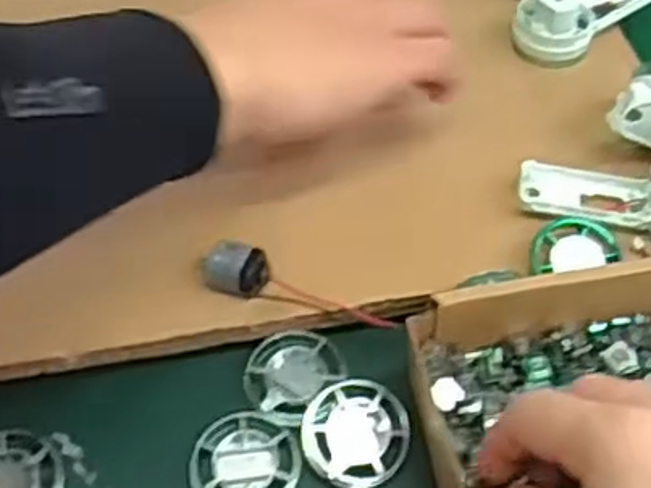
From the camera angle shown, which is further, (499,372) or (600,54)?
(600,54)

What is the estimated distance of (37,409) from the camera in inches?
15.37

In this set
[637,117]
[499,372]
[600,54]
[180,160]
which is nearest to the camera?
[180,160]

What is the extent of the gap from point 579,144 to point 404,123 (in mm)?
82

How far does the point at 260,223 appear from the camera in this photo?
434 millimetres

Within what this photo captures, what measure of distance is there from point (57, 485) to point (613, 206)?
25.6cm

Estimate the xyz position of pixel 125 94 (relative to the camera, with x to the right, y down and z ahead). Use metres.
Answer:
(-0.065, -0.049, 0.321)

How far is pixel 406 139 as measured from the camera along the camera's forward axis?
0.455 metres

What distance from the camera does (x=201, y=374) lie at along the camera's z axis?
1.299ft

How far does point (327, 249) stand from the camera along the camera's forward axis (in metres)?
0.429

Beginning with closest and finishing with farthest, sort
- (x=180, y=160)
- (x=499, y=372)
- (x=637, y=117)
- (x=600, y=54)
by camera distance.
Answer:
(x=180, y=160) < (x=499, y=372) < (x=637, y=117) < (x=600, y=54)

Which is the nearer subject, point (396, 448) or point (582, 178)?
point (396, 448)

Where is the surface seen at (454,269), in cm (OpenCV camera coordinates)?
(5.6, 1.1, 41.9)

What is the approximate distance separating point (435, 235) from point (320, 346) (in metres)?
0.074

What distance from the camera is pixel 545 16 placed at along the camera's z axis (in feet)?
1.575

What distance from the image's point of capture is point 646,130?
1.401ft

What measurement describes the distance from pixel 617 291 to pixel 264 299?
143 mm

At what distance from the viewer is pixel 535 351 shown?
1.249ft

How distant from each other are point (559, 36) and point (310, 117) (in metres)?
0.161

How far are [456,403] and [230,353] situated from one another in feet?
0.309

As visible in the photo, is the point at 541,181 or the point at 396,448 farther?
the point at 541,181

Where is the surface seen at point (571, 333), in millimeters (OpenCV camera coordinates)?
(98, 36, 387)

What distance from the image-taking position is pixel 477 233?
42.7 centimetres
